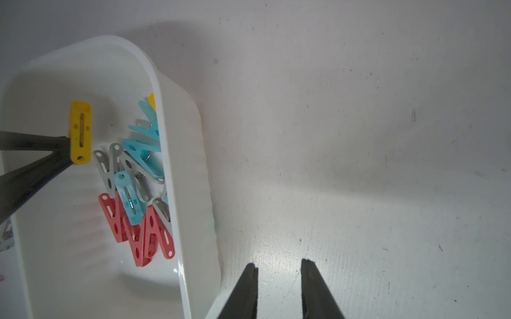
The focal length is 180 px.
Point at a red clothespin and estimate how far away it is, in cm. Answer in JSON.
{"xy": [112, 207], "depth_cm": 19.8}
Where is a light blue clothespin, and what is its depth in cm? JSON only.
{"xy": [123, 181], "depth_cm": 18.0}
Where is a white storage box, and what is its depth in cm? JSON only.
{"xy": [84, 279], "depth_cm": 18.1}
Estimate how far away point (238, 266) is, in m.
0.178
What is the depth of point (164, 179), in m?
0.181
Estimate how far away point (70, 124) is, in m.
0.169
